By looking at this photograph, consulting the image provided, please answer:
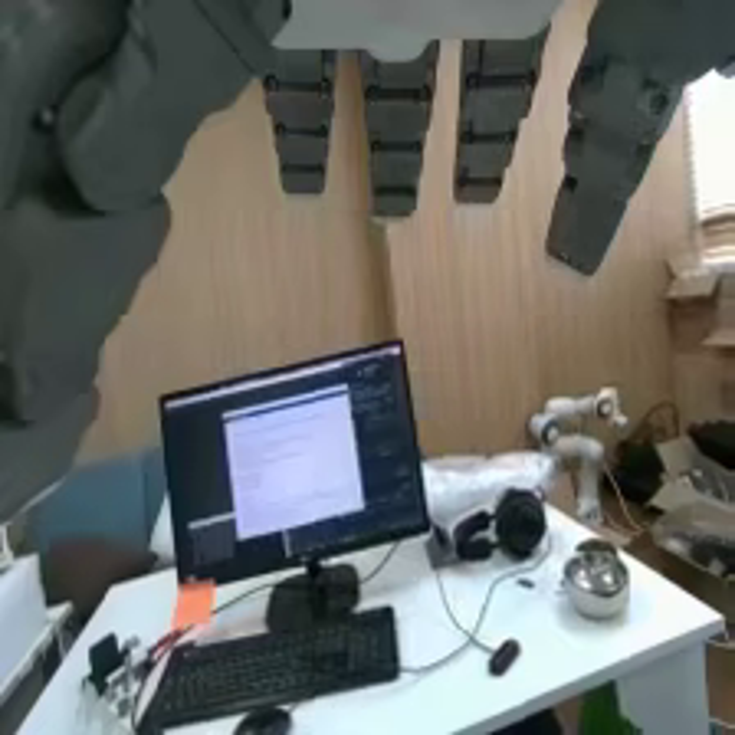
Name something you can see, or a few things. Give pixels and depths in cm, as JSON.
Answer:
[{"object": "keyboard", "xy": [273, 671], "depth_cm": 79.6}, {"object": "monitor", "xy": [296, 461], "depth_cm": 97.8}]

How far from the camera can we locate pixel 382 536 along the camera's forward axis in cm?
97.7

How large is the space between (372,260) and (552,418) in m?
1.293

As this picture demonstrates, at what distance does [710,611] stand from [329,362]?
2.550 feet

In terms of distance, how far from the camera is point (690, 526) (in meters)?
2.055

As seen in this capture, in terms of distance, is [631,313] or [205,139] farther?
[631,313]

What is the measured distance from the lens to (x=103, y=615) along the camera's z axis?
1110mm

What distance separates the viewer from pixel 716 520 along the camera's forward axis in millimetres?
2037

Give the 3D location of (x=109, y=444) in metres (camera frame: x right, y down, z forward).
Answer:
(-1.460, 0.332, 2.486)

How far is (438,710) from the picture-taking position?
2.225 feet

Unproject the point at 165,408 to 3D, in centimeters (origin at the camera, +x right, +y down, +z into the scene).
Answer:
(-44.7, 7.0, 97.1)

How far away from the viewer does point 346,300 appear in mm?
2751

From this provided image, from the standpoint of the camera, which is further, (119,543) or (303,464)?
(119,543)

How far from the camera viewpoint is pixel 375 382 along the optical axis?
0.998 metres

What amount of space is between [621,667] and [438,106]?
7.879 ft

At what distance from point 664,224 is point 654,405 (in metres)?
0.971

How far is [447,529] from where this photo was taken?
1.098 m

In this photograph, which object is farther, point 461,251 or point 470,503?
point 461,251
